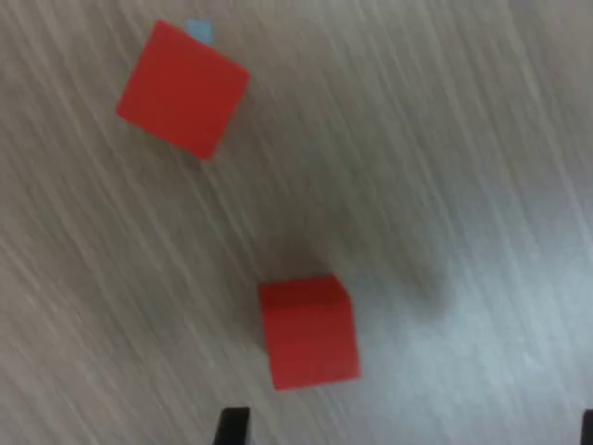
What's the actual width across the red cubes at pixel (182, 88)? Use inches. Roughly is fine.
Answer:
1 in
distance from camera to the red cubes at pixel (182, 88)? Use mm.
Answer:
141 mm
